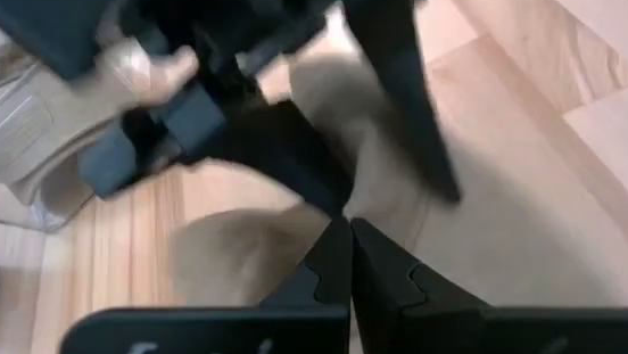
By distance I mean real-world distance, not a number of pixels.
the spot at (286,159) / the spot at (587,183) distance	163 millimeters
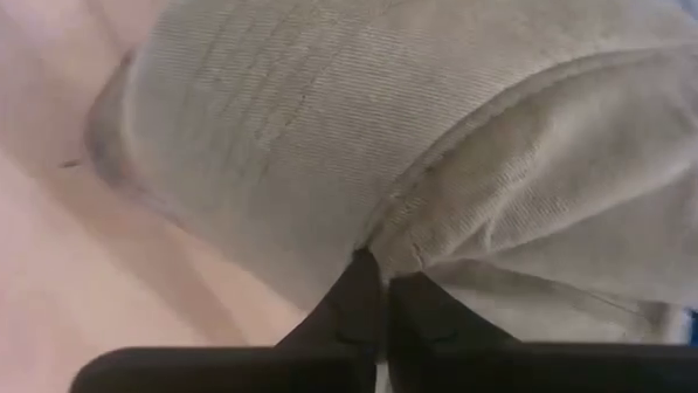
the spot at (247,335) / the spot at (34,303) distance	82 millimeters
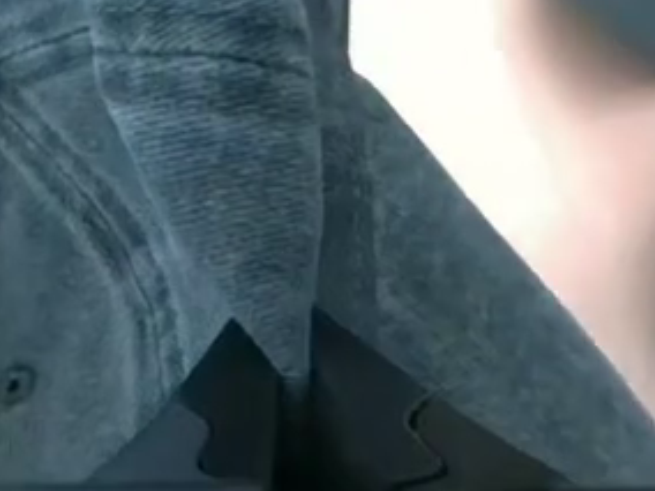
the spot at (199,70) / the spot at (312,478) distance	52 millimeters
